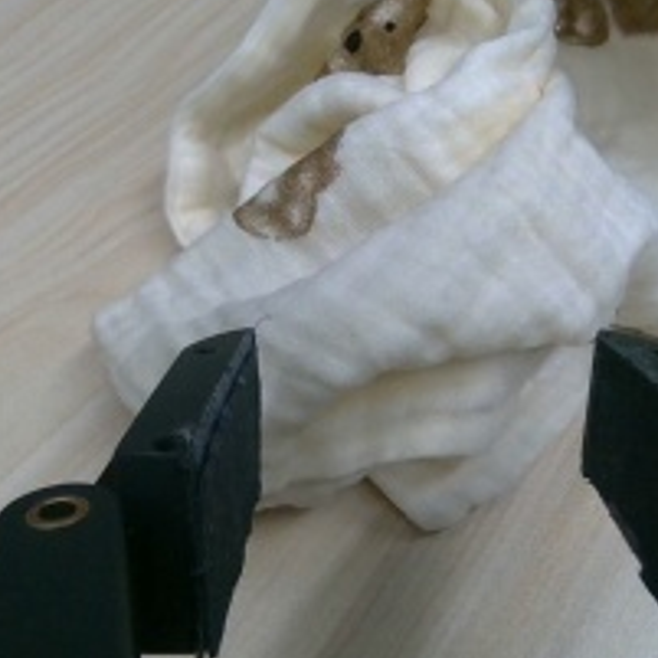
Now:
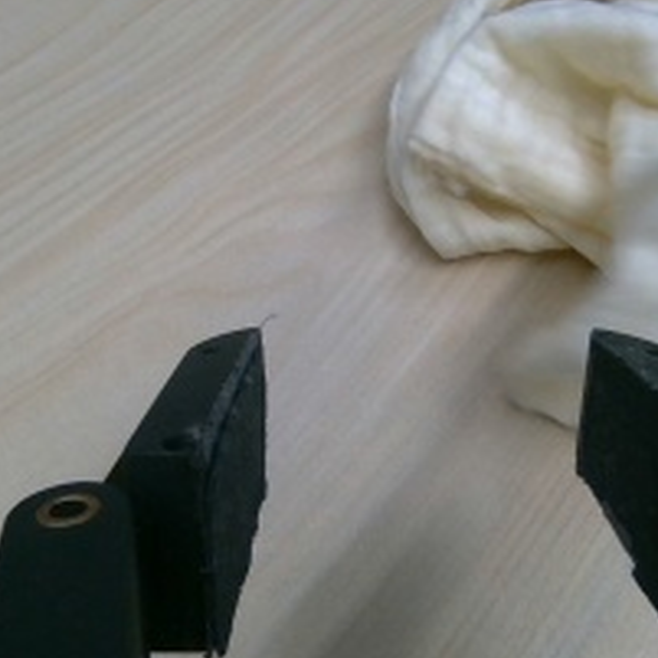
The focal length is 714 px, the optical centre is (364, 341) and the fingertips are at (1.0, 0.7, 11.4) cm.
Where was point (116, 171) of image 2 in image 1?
[6, 176]
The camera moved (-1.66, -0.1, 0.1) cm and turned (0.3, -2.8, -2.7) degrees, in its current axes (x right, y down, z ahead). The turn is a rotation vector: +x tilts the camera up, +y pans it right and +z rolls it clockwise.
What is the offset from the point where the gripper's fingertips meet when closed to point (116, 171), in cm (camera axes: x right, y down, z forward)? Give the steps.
Match in image 1: (6, 176)
Lens distortion: small
With the camera's turn undone = (6, 176) rotated by (-0.3, 2.8, 2.7) degrees = (57, 168)
Parallax in x = 57 - 116 = -59 px
Pixels from centre = 57 - 364 = -307 px
Depth = (focal length × move right - pixels from centre × move ahead) / parallax = (714 × (-1.66) - (-307) × 0.1) / (-59) = (-1185.24 - (-30.7)) / (-59) = -1154.54 / (-59) = 19.6 cm
Right of the camera = (x - centre x) × depth / focal length = (116 - 364) × 19.6 / 714 = -6.8 cm
Down from the camera = (y - centre y) × depth / focal length = (171 - 341) × 19.6 / 714 = -4.7 cm
From the fingertips = (right, down, depth) - fingertips = (-6.8, -4.7, 19.6) - (1.0, 0.7, 11.4) = (-7.8, -5.4, 8.2) cm
If I closed now, would that point be between the fingertips? no
